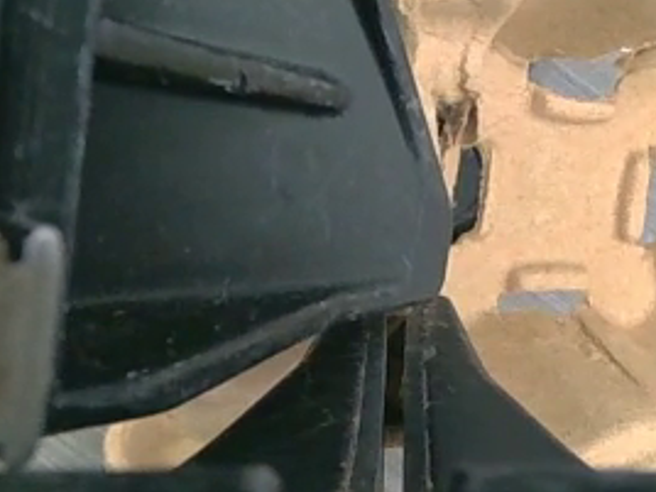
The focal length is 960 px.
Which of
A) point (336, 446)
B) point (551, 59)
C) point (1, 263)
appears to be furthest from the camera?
point (551, 59)

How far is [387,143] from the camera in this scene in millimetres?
107

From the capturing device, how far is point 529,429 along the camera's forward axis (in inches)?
3.52

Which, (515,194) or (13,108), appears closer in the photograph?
(13,108)

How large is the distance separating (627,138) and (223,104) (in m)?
0.124

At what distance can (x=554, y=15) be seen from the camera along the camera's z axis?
0.156 meters

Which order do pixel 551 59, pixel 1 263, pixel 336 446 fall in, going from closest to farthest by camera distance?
pixel 1 263 < pixel 336 446 < pixel 551 59

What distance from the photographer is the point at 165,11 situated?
0.247 feet

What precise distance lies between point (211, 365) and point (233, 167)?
0.058 feet

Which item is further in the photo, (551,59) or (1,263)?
(551,59)

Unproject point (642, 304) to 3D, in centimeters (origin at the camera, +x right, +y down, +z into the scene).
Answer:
(6.5, 1.2, 19.3)

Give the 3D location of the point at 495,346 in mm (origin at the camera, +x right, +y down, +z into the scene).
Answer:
(32, 19, 183)

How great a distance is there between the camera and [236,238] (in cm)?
8.9

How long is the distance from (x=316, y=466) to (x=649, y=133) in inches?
5.18

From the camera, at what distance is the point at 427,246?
0.398 ft

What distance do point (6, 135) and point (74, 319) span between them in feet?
0.087

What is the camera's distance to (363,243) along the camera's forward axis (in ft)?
0.354

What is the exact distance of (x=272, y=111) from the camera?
8.9 cm

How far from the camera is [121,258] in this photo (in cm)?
7.8

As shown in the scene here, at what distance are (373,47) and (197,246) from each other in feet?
0.097

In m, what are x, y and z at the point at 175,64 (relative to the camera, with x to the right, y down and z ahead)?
(-0.012, -0.014, 0.076)

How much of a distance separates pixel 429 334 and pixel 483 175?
62mm

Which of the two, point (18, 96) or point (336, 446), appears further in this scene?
point (336, 446)
